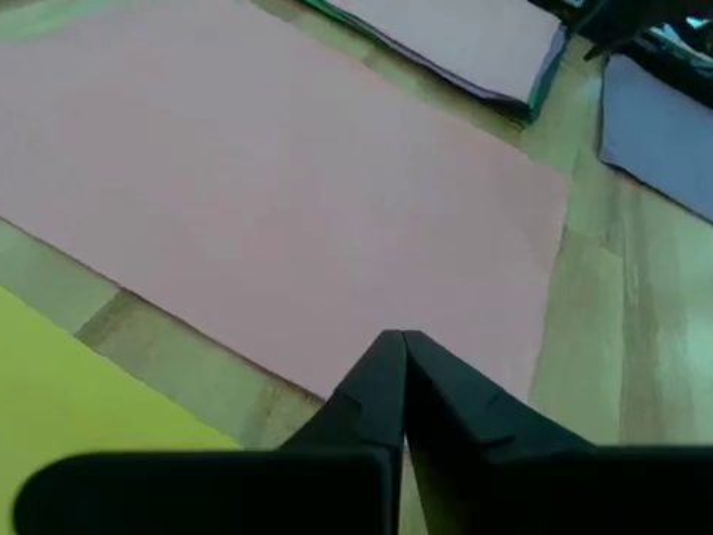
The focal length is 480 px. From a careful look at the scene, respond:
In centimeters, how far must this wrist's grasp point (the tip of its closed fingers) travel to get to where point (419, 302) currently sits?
12.1

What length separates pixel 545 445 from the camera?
0.059 m

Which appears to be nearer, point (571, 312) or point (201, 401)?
point (201, 401)

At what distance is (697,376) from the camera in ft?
0.854

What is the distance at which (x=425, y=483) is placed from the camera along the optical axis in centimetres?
8.4

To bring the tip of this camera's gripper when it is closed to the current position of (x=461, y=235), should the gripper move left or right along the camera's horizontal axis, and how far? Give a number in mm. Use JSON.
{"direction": "right", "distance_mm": 46}

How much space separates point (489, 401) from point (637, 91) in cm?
52.1

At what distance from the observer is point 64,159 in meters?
0.213

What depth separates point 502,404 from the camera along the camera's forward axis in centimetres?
7.1

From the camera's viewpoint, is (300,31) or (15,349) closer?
(15,349)

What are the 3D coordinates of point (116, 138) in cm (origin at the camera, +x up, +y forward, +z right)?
(6.1, 22.9, -11.3)

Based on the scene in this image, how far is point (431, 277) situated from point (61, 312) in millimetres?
159

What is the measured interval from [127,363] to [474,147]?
249 millimetres

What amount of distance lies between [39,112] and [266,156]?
105 mm

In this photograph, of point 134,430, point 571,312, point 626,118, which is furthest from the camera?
point 626,118

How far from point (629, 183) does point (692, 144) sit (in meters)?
0.137

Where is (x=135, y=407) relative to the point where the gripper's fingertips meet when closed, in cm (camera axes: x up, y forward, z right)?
(-2.7, 5.4, -8.7)

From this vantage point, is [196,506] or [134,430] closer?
[196,506]

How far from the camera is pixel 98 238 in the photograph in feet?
0.642

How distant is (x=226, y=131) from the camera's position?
25.6cm

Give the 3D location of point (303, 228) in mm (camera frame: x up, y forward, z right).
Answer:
(19, 233, -25)

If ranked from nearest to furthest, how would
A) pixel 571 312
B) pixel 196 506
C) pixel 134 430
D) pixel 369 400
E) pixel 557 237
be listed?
pixel 196 506 < pixel 369 400 < pixel 134 430 < pixel 571 312 < pixel 557 237

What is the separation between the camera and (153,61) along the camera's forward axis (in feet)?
0.886

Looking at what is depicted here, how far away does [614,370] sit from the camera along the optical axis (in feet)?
0.799

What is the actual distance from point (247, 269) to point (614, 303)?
0.683ft

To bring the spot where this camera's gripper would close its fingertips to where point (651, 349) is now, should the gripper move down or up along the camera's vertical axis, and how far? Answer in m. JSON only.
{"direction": "down", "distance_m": 0.025}

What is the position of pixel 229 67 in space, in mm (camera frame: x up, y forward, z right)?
(119, 289, -76)
